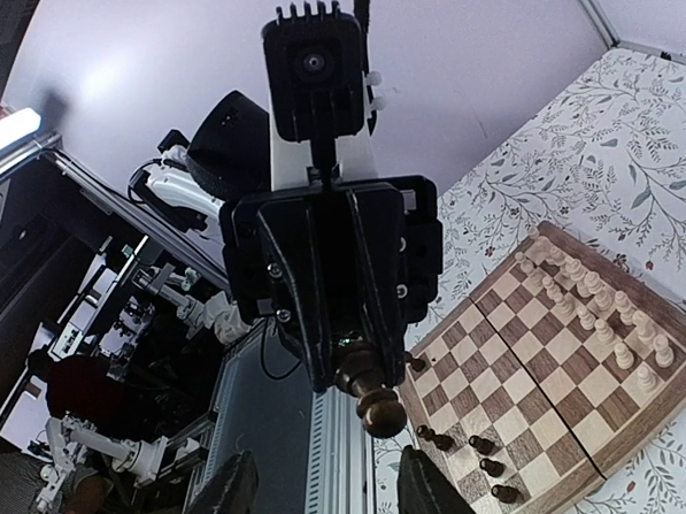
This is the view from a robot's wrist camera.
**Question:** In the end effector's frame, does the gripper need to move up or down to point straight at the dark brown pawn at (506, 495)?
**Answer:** down

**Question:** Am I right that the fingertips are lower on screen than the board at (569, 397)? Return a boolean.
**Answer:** true

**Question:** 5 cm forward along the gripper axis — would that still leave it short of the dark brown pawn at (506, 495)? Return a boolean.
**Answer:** true

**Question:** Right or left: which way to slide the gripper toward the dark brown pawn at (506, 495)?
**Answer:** right

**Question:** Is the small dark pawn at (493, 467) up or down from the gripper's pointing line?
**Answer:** down

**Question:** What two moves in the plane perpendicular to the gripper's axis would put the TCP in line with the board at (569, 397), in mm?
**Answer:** 223 mm right, 140 mm down

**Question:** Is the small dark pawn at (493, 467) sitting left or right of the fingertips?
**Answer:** right

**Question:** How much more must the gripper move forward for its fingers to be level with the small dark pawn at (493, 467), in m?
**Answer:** 0.134 m

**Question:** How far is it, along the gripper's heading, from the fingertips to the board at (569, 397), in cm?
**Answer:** 15.1 cm

